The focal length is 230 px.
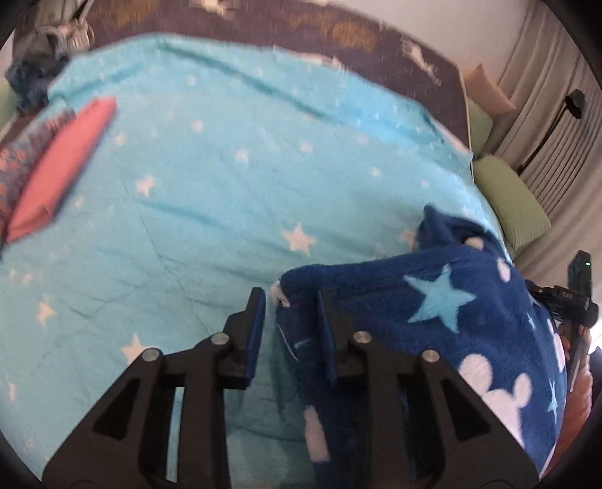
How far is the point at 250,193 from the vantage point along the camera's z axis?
19.2cm

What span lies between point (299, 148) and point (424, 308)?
221 millimetres

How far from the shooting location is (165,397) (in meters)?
0.057

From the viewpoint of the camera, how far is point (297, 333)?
10.7 centimetres

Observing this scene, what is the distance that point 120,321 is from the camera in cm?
10.2

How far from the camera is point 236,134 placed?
24.9cm

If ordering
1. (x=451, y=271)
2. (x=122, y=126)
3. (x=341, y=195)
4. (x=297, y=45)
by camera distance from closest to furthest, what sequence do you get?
(x=451, y=271) < (x=341, y=195) < (x=122, y=126) < (x=297, y=45)

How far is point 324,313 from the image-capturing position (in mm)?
97

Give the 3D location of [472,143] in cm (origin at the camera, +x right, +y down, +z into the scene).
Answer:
(100.5, -52.2, 91.2)

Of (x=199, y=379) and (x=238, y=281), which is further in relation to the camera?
(x=238, y=281)

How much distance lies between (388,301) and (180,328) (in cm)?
11.9

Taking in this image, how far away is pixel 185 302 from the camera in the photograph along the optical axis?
122 mm

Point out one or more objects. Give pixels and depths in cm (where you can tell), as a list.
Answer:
- dark bedspread (338,29)
- light blue blanket (225,187): 19.0 cm
- folded pink garment (63,169)
- dark blue fleece garment (432,301): 12.2 cm

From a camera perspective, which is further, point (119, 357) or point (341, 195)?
point (341, 195)

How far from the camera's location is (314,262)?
16.5cm

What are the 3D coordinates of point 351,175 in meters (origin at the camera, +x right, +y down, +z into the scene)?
(0.072, -0.074, 0.262)

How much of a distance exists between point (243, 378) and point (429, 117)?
0.989m

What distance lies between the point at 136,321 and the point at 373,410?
0.126 meters
